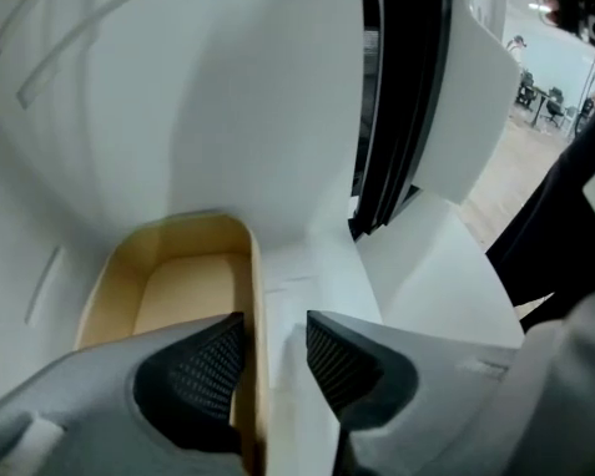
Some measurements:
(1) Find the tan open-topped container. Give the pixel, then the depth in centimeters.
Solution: (176, 283), 13.0 centimeters
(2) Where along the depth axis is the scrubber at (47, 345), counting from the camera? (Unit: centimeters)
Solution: I can't tell, because I don't see any scrubber.
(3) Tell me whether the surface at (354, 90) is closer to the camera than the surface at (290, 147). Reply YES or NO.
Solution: YES.
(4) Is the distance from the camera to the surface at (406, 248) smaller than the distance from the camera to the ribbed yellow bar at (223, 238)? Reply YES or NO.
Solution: I can't find the ribbed yellow bar in this picture.
